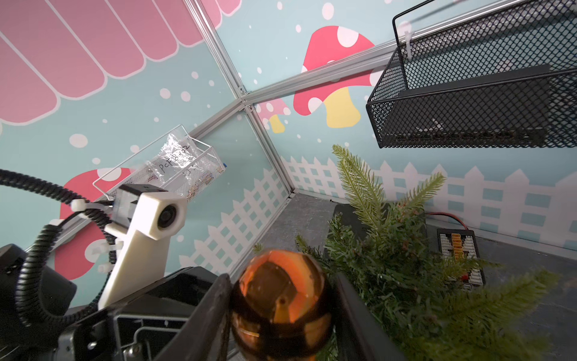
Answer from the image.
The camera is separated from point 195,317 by 60 mm.
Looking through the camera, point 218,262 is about 759 mm away.
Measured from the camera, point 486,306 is 141 mm away.
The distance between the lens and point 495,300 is 139 mm.
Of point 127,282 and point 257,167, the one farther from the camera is point 257,167.
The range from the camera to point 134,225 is 153 mm.
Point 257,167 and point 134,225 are 682 mm apart.
